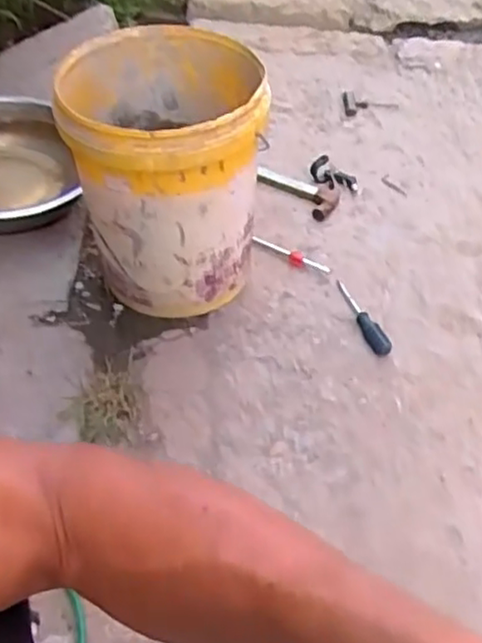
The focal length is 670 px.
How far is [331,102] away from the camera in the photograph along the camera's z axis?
173.7 centimetres

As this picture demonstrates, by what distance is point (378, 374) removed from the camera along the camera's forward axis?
1.112 m

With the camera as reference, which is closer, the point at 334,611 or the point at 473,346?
the point at 334,611

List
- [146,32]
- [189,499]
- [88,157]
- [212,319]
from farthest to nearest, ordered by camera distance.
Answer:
[212,319]
[146,32]
[88,157]
[189,499]

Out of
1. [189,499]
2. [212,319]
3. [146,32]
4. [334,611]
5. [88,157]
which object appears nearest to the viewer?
[334,611]

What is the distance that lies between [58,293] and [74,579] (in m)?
0.926

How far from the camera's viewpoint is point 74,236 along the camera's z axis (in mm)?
1359

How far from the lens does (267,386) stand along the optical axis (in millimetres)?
1089

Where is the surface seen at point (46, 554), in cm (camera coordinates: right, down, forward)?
(-9.4, 11.3, 32.2)

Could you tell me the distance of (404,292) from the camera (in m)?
1.297

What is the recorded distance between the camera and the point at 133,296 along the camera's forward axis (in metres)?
1.173

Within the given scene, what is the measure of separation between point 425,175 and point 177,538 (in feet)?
4.555

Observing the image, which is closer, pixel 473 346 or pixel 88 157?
pixel 88 157

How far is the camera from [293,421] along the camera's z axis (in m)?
1.041

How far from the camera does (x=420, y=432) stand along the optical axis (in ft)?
3.391

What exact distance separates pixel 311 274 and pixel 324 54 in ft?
3.185

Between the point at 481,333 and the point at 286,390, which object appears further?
the point at 481,333

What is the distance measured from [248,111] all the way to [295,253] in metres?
0.403

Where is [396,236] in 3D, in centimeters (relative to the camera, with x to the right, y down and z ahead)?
(32.9, -17.9, 141.4)

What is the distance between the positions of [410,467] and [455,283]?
1.524 feet

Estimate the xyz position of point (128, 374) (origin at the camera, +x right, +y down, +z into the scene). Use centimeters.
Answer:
(-17.8, 8.5, 106.0)

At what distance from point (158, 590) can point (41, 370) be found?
0.791 metres

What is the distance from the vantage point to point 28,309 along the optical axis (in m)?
1.173
